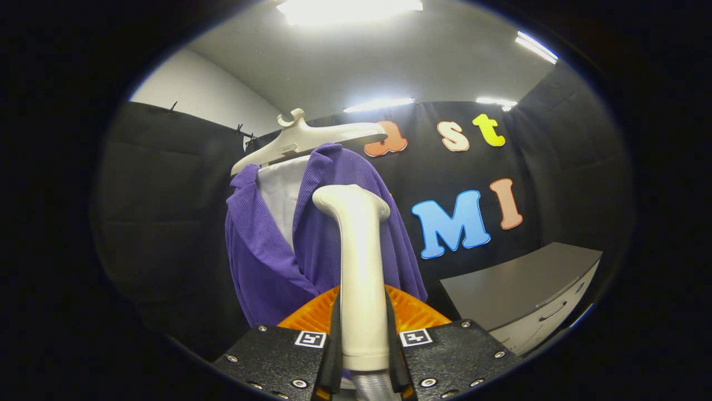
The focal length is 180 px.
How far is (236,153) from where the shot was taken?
0.962 metres

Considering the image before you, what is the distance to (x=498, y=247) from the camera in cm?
71.3

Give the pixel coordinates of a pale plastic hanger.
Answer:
[303, 139]

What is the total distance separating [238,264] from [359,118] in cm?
103.4

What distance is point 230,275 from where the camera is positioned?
2.100ft

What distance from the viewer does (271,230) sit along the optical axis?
11.10 inches

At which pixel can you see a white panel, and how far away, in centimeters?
[281, 195], 31.2 centimeters

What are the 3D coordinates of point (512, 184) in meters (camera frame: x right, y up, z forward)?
(0.811, 0.143, 0.731)

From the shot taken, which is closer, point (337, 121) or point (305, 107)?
point (337, 121)

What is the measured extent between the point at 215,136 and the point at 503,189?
174.4cm

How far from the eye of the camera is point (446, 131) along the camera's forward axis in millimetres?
860

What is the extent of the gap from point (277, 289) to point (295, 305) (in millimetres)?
45

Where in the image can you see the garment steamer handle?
(359, 267)

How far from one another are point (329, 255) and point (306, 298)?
0.316ft

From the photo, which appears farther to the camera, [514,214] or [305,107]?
[305,107]

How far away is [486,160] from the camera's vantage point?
30.97 inches

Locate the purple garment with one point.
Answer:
[267,262]

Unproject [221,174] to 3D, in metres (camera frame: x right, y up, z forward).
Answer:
(-0.820, 0.220, 0.811)

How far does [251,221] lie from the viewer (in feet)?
0.910

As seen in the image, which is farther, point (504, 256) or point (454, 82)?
point (454, 82)

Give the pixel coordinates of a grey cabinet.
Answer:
(517, 289)

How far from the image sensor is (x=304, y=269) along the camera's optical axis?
25.6 cm

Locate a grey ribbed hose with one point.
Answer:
(371, 385)
